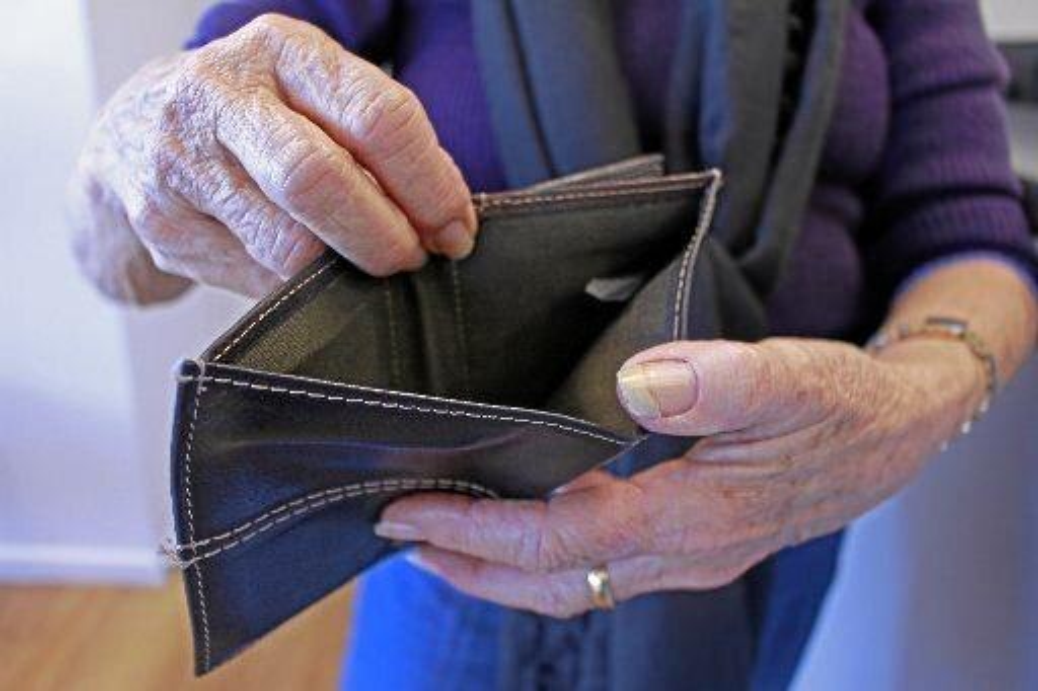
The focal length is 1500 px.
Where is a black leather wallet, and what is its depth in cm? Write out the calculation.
Location: (424, 390)
Endpoints: (169, 552), (716, 191)
Apparent span = sqrt((716 - 169)**2 + (552 - 191)**2) = 655 px
True span ~ 13.0 cm
Depth = focal length * true span / apparent span = 1500 * 13.0 / 655 = 29.8 cm
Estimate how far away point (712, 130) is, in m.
0.364
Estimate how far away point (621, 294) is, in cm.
32.4
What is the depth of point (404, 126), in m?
0.265
